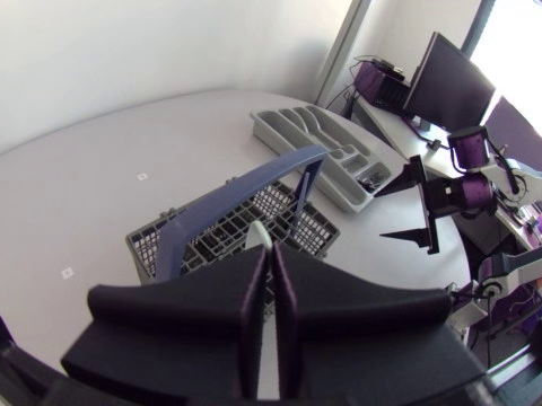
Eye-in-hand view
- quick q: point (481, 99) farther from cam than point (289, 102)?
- yes
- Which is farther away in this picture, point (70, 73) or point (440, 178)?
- The more distant is point (70, 73).
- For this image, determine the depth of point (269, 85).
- Depth: 1036 mm.
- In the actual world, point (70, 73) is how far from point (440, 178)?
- Estimated: 735 mm.
